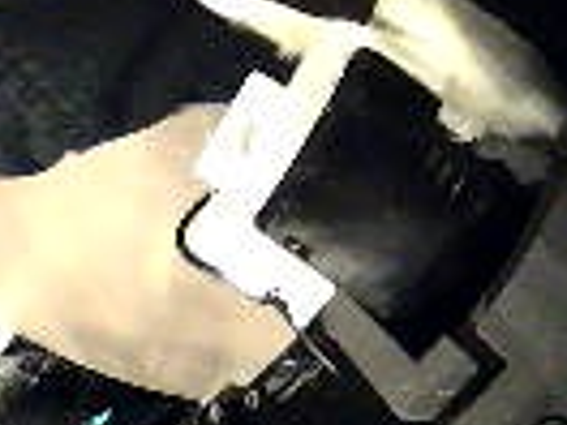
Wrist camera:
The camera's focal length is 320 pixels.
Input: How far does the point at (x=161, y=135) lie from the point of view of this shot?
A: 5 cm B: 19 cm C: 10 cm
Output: C
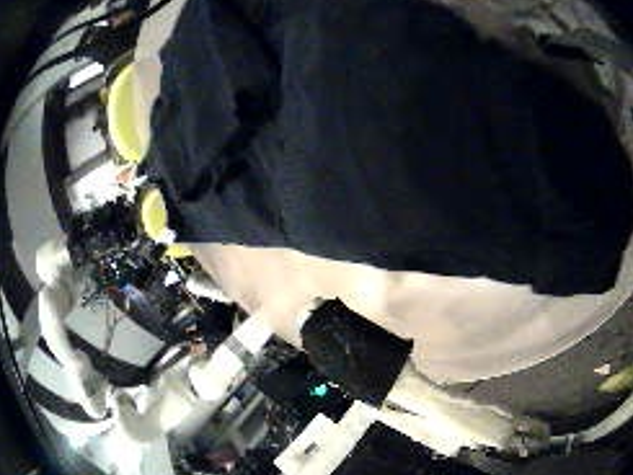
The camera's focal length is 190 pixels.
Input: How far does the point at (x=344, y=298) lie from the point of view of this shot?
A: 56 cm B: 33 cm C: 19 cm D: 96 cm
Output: C
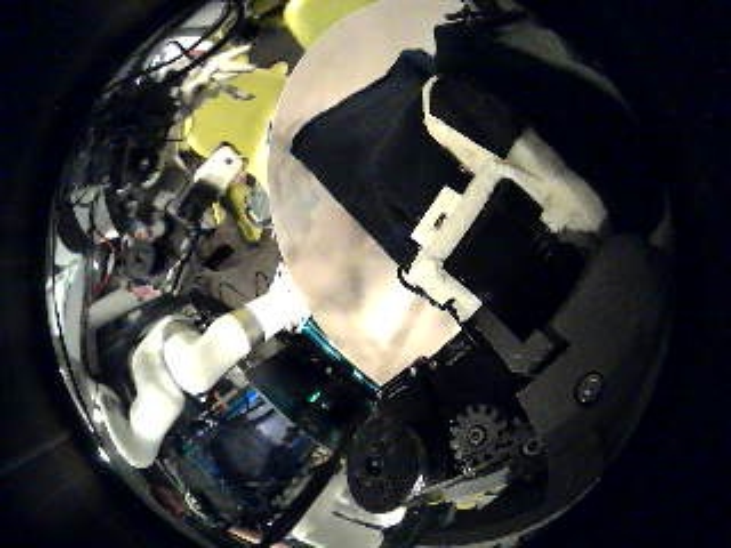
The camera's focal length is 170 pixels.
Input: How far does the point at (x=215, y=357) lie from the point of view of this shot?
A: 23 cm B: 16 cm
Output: A
